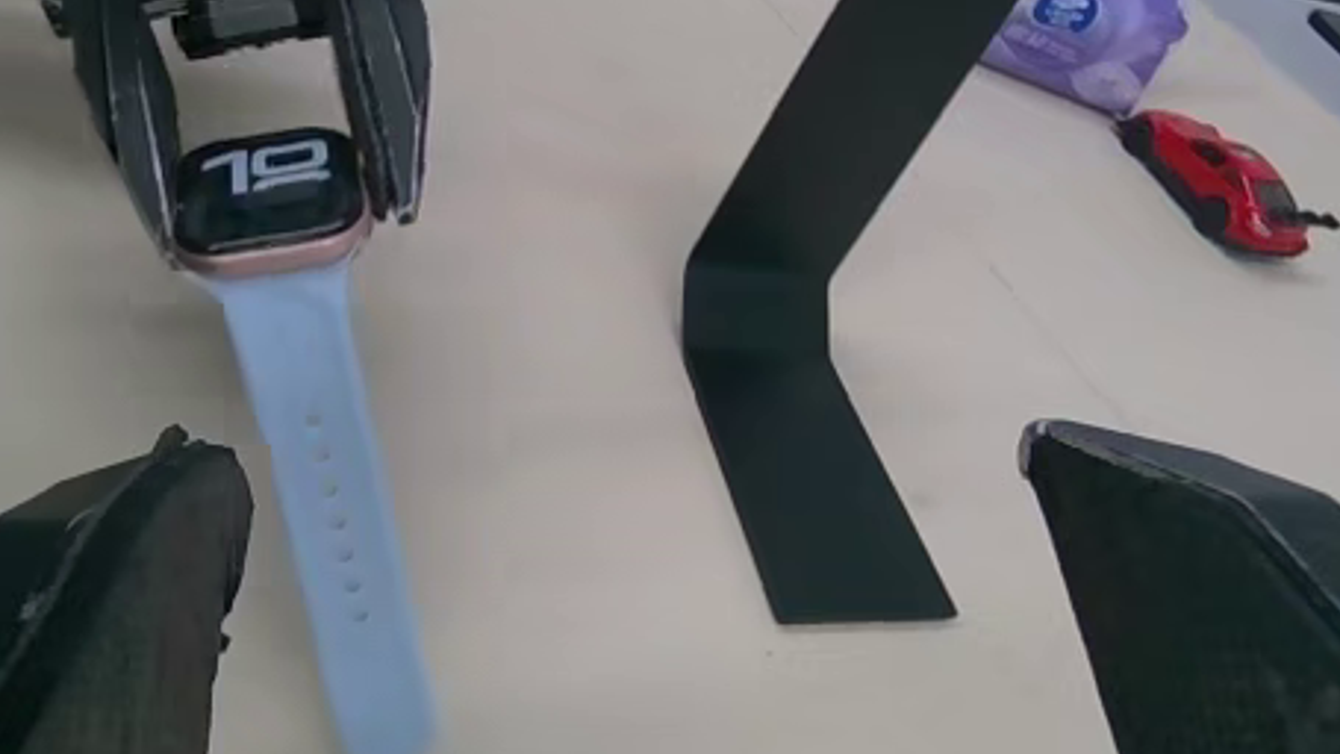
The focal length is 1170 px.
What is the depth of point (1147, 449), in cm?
8.8
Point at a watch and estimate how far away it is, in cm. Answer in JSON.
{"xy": [275, 204], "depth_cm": 20.6}
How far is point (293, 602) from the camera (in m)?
0.248
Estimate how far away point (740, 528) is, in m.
0.308
